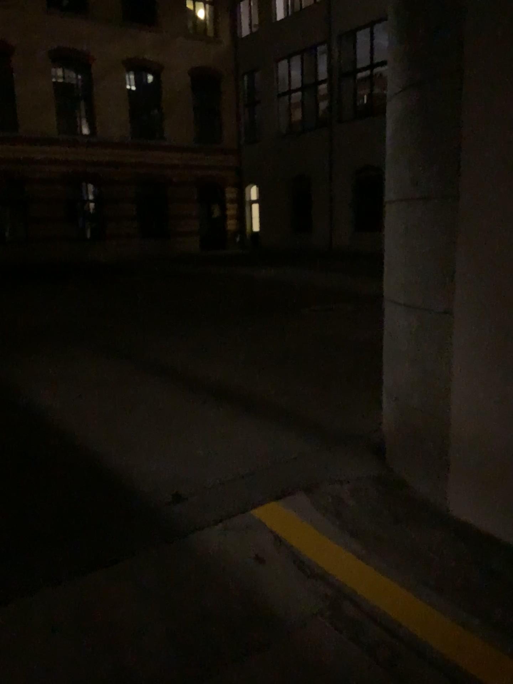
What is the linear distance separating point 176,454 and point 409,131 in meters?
2.26

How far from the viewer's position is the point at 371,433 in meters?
3.80

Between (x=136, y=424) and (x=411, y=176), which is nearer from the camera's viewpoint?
(x=411, y=176)

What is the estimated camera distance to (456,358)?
257 centimetres

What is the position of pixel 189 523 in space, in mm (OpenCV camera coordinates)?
(-309, 891, 2699)

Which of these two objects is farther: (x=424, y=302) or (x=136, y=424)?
(x=136, y=424)

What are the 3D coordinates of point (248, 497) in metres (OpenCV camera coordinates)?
(-0.04, 0.83, 2.94)

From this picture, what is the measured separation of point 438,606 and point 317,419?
6.51ft

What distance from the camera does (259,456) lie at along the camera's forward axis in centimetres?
344

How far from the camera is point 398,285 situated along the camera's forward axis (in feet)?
9.81

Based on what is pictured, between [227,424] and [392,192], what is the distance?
1991mm

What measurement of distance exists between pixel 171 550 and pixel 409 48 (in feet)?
8.23

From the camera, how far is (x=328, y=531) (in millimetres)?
2605

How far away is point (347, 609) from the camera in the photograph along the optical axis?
2121mm

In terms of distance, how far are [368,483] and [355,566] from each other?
0.72 m

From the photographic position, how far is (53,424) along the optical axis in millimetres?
4254

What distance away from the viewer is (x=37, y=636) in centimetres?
201

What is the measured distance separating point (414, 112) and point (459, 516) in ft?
6.12

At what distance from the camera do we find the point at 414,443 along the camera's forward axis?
2938 millimetres

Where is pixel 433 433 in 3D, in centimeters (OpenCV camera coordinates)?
(86, 48, 277)
